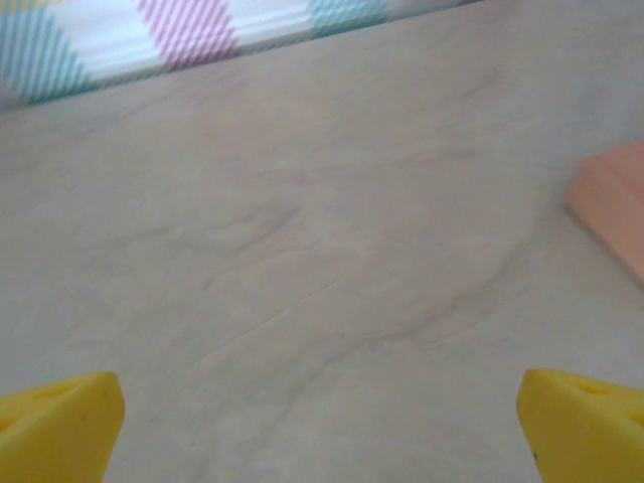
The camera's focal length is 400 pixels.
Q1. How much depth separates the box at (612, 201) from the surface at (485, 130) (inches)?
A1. 3.4

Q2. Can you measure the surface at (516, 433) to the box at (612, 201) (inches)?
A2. 5.7

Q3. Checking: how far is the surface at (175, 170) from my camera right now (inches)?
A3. 13.4

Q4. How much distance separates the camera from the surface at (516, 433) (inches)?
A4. 7.6

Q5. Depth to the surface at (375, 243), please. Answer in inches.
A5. 10.6

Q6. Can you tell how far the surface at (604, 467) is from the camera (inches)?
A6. 2.7

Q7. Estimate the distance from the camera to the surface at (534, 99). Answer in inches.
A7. 13.0

